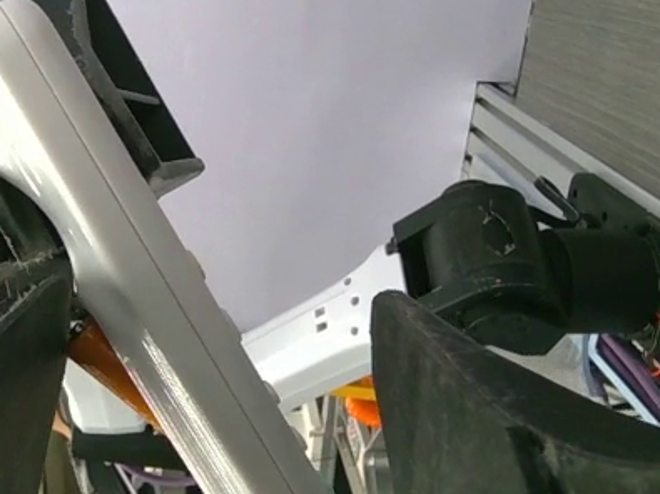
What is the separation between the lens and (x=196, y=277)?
12.6 cm

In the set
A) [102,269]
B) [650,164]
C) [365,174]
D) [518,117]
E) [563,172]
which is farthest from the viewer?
[365,174]

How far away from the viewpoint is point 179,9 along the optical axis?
24.82 inches

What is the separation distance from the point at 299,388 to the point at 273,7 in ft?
1.16

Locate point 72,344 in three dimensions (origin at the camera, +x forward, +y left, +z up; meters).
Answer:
(0.137, 0.051, -0.019)

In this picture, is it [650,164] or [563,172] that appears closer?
[650,164]

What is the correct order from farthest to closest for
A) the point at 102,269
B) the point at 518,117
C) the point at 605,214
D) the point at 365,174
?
the point at 365,174 > the point at 518,117 > the point at 605,214 > the point at 102,269

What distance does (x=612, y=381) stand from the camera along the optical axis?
19.74 inches

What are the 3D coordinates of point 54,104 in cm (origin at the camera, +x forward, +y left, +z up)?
(11.3, 4.5, 2.3)

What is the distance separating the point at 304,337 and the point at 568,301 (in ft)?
0.51

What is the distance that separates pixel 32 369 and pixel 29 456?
0.01m

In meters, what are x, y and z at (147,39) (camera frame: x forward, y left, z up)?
(0.637, 0.167, 0.190)

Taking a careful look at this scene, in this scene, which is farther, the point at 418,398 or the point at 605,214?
the point at 605,214

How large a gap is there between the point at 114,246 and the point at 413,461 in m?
0.06

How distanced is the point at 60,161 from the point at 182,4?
0.56 meters

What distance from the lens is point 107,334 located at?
5.23 inches

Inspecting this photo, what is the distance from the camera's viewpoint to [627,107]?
19.13 inches

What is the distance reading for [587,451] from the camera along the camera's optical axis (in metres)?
0.07

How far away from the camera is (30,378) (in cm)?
11.5

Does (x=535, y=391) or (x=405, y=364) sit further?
(x=405, y=364)

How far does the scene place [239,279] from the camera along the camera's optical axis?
76.8cm

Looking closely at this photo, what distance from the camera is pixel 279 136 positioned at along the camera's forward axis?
0.70 meters
